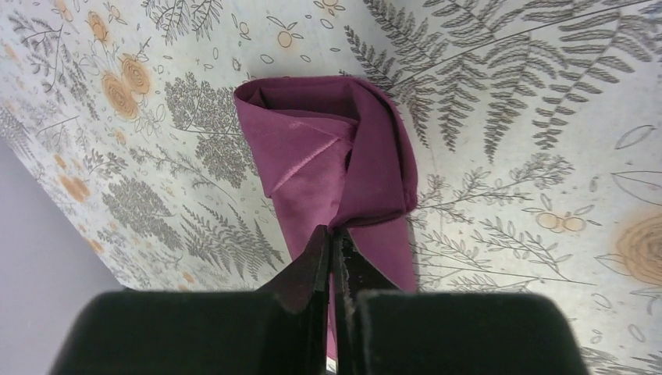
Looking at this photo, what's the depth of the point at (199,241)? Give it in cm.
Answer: approximately 36.0 centimeters
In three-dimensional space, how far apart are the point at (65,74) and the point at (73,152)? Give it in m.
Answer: approximately 0.126 meters
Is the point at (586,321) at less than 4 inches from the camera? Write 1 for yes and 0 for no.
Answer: 0
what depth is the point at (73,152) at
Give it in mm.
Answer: approximately 392 millimeters
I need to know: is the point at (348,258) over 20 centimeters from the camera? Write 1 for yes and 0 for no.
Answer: 0
